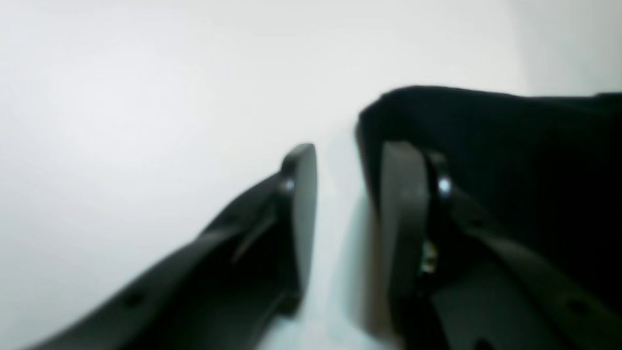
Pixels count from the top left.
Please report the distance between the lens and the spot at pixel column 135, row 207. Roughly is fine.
11 cm.
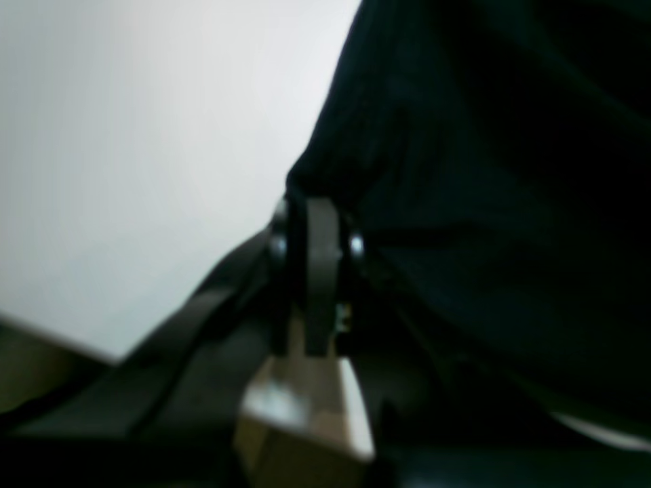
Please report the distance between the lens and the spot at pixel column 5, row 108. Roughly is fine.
14 cm.
